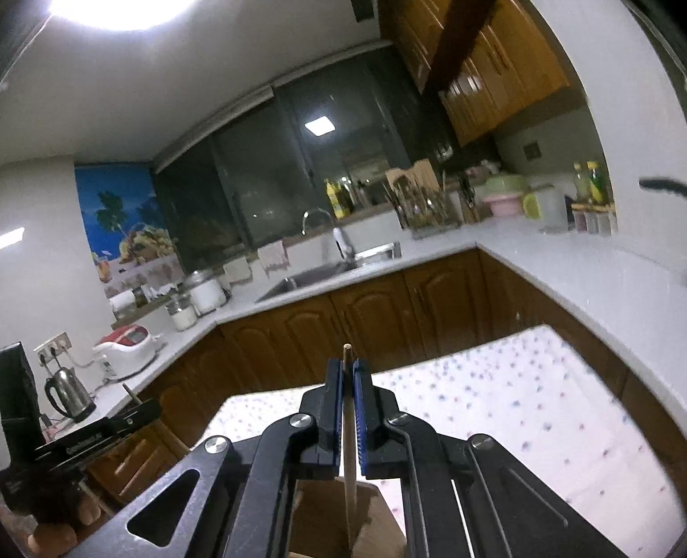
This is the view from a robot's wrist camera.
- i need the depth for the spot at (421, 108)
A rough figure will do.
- About 159 centimeters
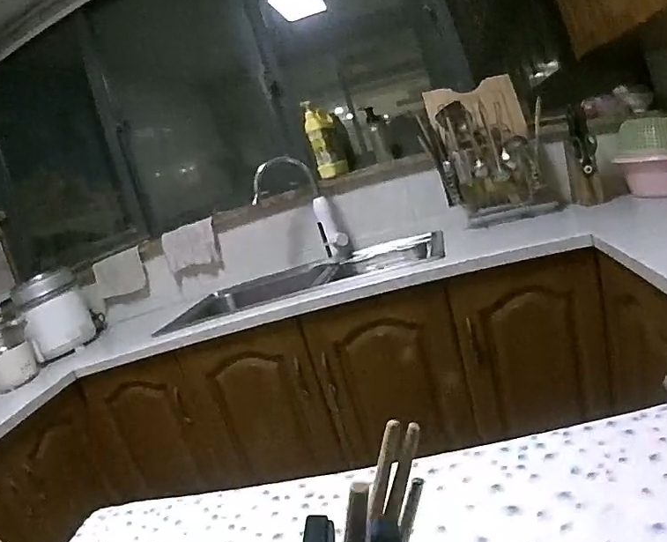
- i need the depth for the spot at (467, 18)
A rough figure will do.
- About 174 centimeters
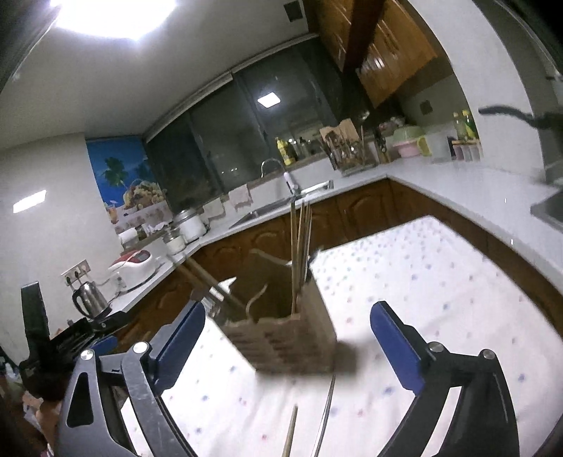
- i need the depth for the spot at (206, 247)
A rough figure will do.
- About 160 centimeters
